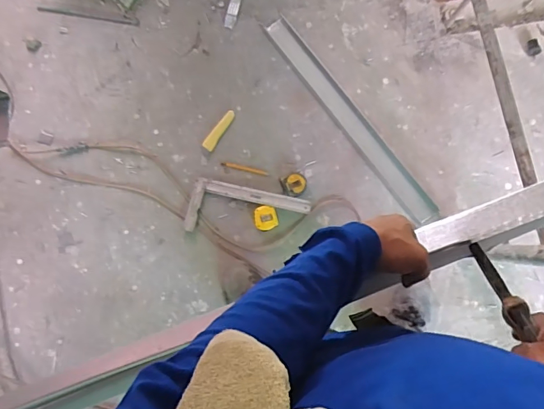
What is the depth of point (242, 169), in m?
1.300
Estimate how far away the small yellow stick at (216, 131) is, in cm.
131.3
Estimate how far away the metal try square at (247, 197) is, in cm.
127.3
